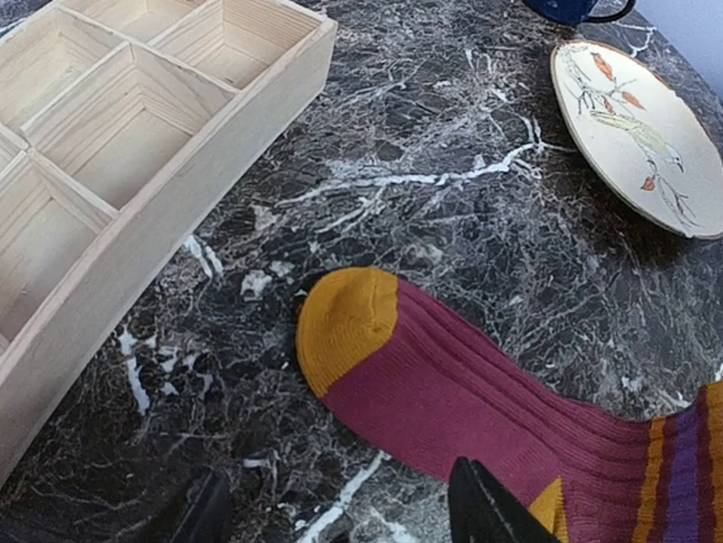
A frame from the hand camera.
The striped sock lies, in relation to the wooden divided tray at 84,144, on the right side of it in the image.
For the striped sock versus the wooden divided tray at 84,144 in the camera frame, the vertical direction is down.
